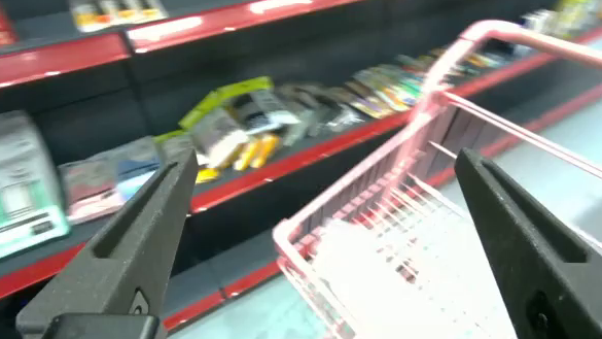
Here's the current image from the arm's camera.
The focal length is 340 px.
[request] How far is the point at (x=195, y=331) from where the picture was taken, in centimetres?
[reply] 109.3cm
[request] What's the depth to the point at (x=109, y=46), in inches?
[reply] 20.9in
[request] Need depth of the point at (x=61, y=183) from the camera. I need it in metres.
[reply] 0.822m
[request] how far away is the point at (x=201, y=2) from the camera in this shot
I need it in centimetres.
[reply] 64.5cm
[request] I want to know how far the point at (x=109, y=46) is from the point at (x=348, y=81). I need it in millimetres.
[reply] 827mm
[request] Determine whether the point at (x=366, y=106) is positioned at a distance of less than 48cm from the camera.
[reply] No
